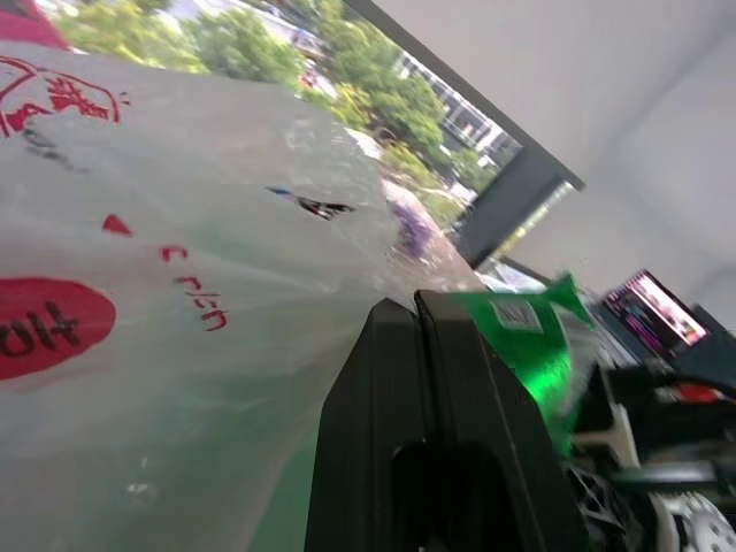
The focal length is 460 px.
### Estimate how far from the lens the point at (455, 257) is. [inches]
Approximately 32.7 inches.

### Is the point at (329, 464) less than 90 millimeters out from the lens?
yes

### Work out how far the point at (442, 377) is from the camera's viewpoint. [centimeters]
6.7 centimeters from the camera.

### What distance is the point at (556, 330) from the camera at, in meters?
Approximately 0.120 meters.

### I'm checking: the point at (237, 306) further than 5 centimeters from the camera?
yes

